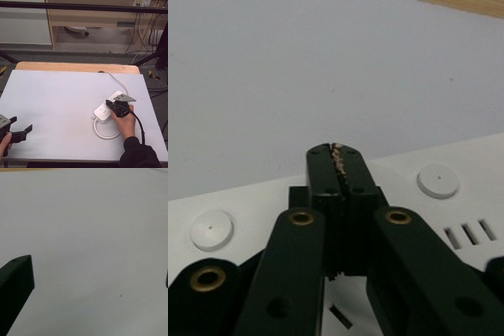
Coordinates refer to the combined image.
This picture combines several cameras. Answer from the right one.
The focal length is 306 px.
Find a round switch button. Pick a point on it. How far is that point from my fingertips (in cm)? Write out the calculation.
Where the fingertips would meet: pixel (327, 185), depth ≈ 11.2 cm
Round switch button: pixel (437, 179), depth ≈ 11.3 cm
Forward = object depth − fingertip depth = 11.3 − 11.2 = 0.1 cm
Right of the fingertips ≈ 4.1 cm
Down from the fingertips ≈ -0.2 cm
Distance = √(forward² + right² + down²) = √(0.1² + 4.1² + (-0.2)²) = 4.1 cm
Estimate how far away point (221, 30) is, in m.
0.28
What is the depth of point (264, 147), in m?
0.18
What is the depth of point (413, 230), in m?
0.07
